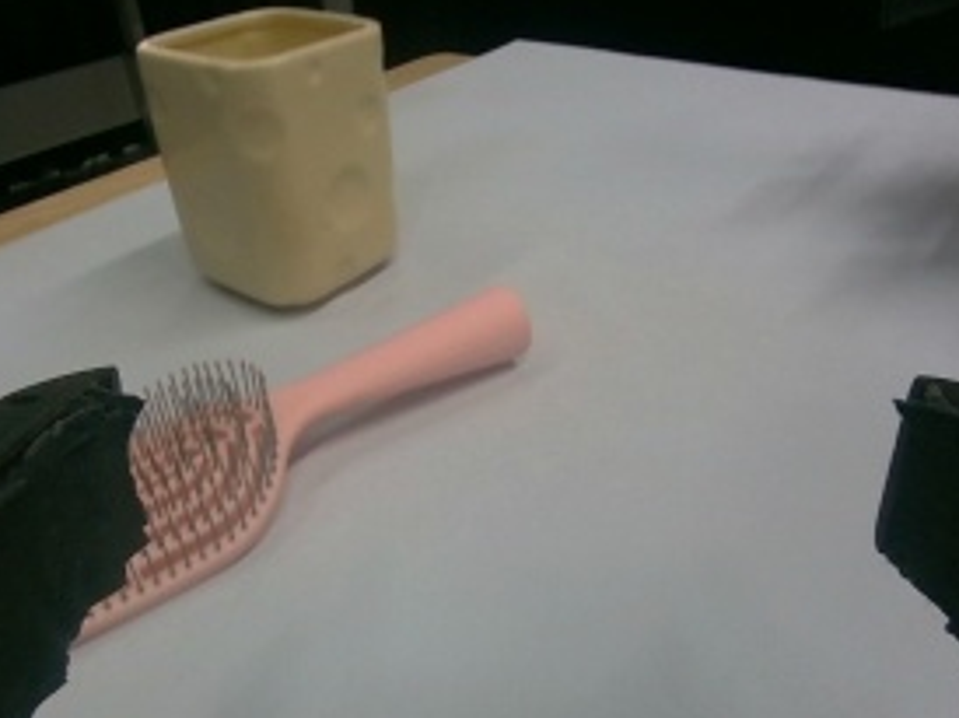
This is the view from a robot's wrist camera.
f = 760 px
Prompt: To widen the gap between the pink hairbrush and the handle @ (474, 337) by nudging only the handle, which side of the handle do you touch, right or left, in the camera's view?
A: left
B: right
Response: A

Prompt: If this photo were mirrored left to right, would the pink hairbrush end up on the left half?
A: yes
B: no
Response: B

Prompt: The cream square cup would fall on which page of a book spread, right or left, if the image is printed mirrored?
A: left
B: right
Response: B

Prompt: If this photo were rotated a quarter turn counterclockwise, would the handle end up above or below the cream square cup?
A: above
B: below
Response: A

